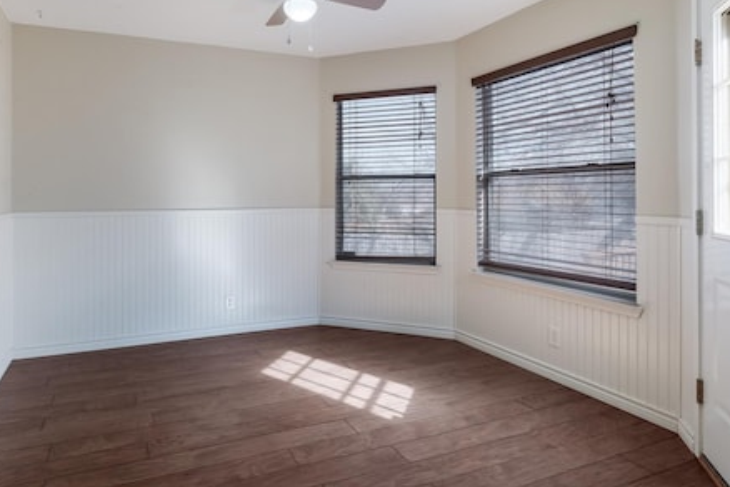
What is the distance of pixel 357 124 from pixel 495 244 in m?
1.58

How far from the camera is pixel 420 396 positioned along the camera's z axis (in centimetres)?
301

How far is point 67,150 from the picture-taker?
3.40 meters

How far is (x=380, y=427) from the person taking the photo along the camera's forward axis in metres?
2.60

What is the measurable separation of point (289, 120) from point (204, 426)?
270 cm

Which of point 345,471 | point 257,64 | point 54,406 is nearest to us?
point 345,471

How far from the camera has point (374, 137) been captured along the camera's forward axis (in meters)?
4.27

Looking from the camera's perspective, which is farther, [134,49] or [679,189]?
[134,49]

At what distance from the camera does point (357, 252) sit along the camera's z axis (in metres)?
4.41

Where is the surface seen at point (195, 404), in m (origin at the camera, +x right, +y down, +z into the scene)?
(-0.99, 0.92, 2.77)

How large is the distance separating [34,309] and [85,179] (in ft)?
3.42

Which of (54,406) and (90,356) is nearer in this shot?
(54,406)

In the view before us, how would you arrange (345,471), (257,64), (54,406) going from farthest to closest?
(257,64) → (54,406) → (345,471)

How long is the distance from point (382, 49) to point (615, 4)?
1838 mm

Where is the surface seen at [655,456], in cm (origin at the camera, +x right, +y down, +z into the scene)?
(129, 95, 244)

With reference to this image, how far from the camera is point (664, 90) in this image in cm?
258

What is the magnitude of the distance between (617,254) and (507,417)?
3.70 ft

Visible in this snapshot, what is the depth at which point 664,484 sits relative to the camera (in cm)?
223

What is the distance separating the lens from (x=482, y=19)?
11.5ft

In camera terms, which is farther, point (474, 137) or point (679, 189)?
point (474, 137)

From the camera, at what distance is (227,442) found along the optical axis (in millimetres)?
2365

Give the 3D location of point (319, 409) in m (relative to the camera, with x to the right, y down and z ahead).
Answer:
(-0.27, 0.92, 2.78)

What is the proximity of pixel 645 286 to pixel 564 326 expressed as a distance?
1.98 ft
